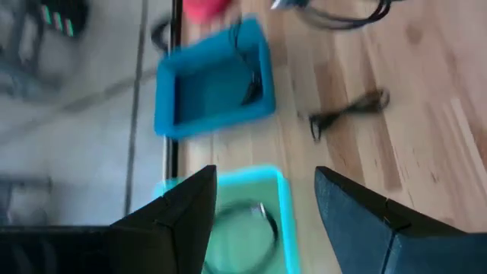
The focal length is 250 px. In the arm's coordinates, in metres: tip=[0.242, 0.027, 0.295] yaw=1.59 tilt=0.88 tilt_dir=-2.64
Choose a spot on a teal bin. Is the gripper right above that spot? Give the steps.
Teal bin: pixel (240, 239)
Going straight down, the gripper lands at: (355, 223)
Gap right in the picture ≈ -0.187 m
Gap up in the picture ≈ -0.018 m
Picture right, in the arm's axes = (cos(yaw), sin(yaw)) = (cos(1.59), sin(1.59)) = (-0.019, 1.000)
Picture up, in the arm's axes = (-sin(yaw), cos(yaw)) = (-1.000, -0.019)
Move = gap right × picture right + gap up × picture up = -0.187 × (-0.019, 1.000) + (-0.018) × (-1.000, -0.019) = (0.022, -0.187) m
Target = tip + move = (0.242, 0.027) + (0.022, -0.187) = (0.264, -0.160) m
Length of the move = √(0.022² + (-0.187)²) = 0.188 m
Lined up (within 0.02 m)? 0.188 ≥ 0.02, so no
